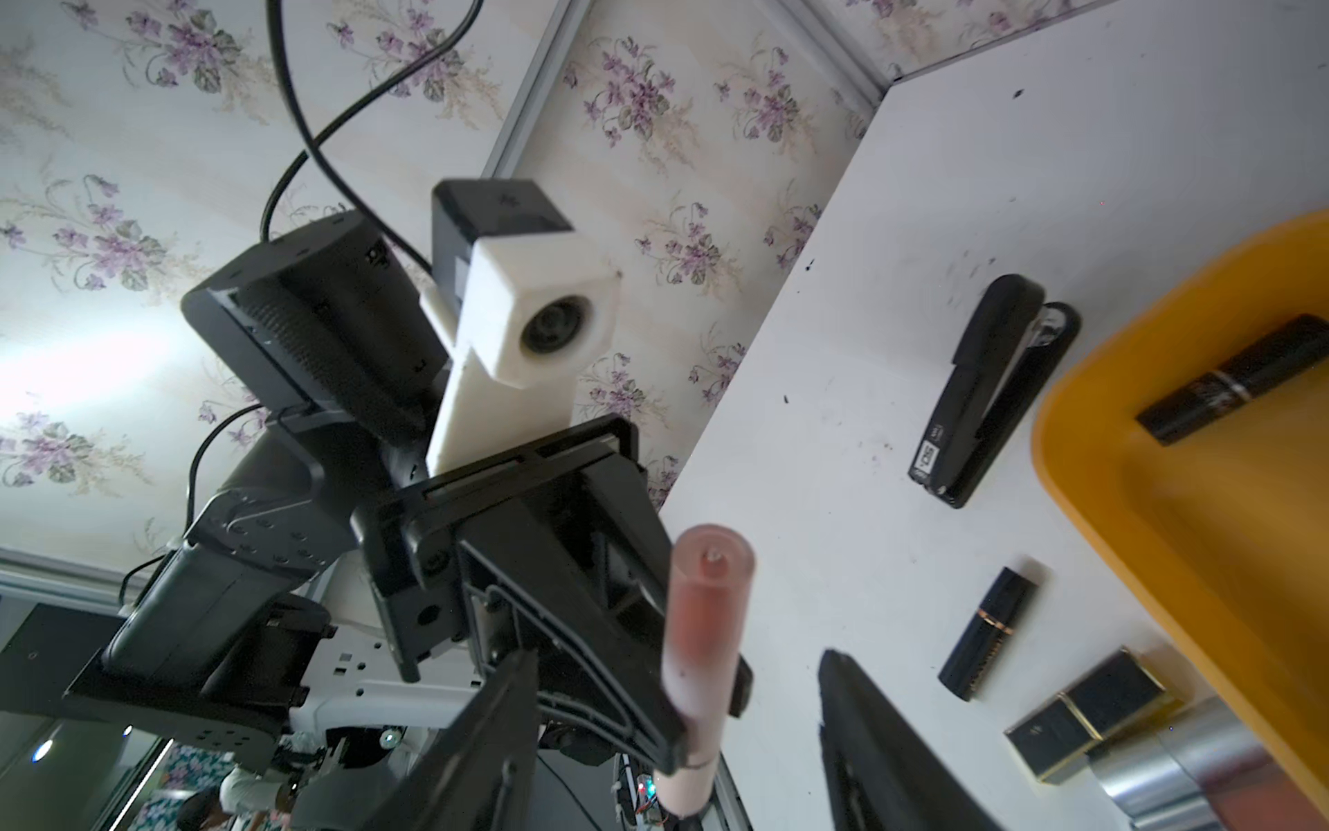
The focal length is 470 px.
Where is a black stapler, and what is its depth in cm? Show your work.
Location: (1031, 327)
Endpoints: (953, 369), (1023, 414)
Span in pixels = √((1023 - 953)² + (414 - 369)²) = 83 px
True span ≈ 5.8 cm
Depth = focal length × true span / span in pixels = 470 × 5.8 / 83 = 32.8 cm
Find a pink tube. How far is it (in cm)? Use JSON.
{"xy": [713, 564], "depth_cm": 9.7}
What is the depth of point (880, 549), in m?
0.378
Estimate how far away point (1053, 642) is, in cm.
26.7
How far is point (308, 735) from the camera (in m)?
0.401
